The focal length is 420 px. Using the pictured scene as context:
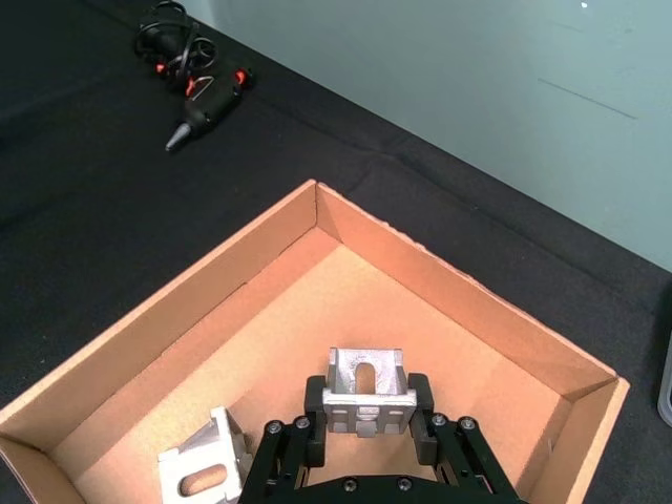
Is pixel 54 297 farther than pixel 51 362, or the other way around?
pixel 54 297

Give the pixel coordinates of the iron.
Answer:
(364, 386)

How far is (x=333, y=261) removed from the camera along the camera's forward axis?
0.272 metres

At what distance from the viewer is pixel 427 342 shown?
24.1 centimetres

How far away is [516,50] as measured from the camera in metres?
0.519

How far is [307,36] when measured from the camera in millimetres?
752

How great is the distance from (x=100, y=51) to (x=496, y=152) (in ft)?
1.742

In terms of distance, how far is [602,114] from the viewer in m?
0.495

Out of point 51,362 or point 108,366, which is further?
point 51,362

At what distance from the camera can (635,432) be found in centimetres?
21.8

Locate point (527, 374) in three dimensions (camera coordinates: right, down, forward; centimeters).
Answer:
(10.9, 6.9, 23.2)

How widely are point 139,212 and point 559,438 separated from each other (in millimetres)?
294

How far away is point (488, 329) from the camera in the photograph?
0.769ft

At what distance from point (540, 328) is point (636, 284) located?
0.391ft

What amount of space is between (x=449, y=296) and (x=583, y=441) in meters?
0.093

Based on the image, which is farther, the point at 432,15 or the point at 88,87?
the point at 432,15

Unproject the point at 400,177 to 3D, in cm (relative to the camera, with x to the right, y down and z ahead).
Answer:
(5.1, -5.9, 32.4)

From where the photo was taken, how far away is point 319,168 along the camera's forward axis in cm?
32.8
